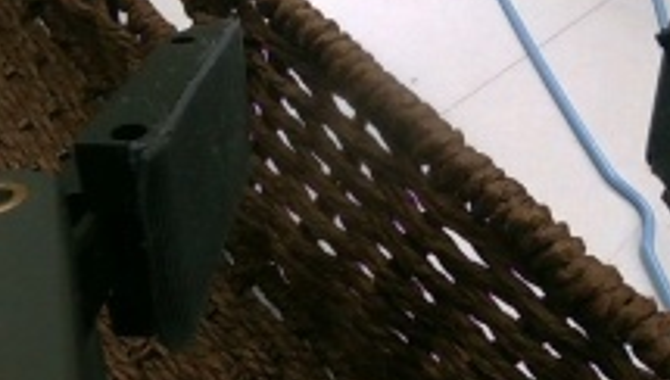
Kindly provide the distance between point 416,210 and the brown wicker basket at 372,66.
~3 centimeters
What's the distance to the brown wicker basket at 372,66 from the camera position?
Roughly 14 centimeters from the viewpoint.
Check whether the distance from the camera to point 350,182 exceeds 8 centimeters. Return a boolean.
True
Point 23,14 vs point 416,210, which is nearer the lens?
That would be point 416,210.
